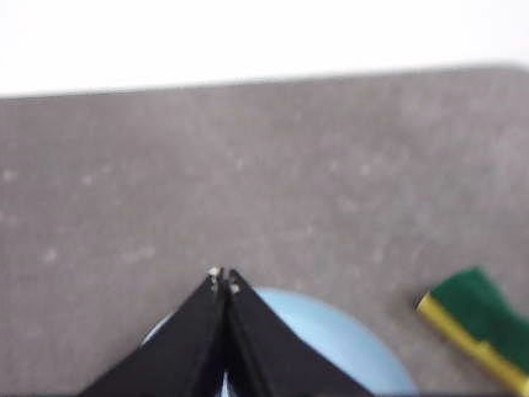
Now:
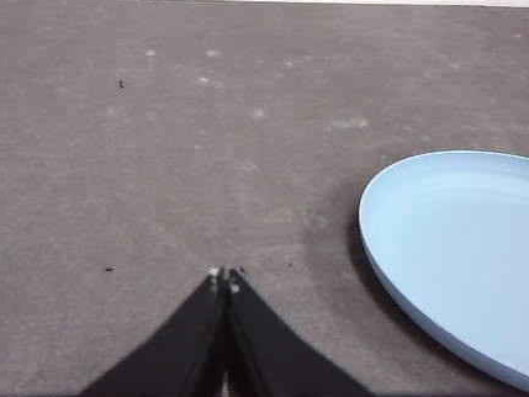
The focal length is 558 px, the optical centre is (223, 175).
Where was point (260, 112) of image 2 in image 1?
[53, 251]
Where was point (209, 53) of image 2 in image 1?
[6, 175]
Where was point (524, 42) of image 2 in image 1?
[302, 124]
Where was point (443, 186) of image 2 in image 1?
hidden
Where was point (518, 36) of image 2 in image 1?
[297, 117]
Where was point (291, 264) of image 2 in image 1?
out of view
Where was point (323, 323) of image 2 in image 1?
out of view
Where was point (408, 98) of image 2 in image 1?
[195, 209]
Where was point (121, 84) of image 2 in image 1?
out of view
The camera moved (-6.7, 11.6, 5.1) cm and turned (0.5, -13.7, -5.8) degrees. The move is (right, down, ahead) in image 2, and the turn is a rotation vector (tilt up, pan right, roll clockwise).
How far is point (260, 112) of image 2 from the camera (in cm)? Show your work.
In image 1: (53, 251)
Lens distortion: small
With the camera's turn undone = (53, 251) rotated by (-0.5, 13.7, 5.8) degrees = (184, 242)
Shift in y = 242 - 112 = 130 px
Pixels from centre = 242 - 175 = 67 px
Depth = (focal length * move down - pixels from centre * move ahead) / shift = (558 * 11.6 - 67 * 5.1) / 130 = (6472.8 - 341.7) / 130 = 6131.1 / 130 = 47.2 cm
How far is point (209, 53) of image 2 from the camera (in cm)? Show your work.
In image 1: (6, 175)
Lens distortion: small
With the camera's turn undone = (6, 175) rotated by (-0.5, 13.7, 5.8) degrees = (150, 166)
Shift in y = 166 - 53 = 113 px
Pixels from centre = 166 - 175 = -9 px
Depth = (focal length * move down - pixels from centre * move ahead) / shift = (558 * 11.6 - (-9) * 5.1) / 113 = (6472.8 - (-45.9)) / 113 = 6518.7 / 113 = 57.7 cm
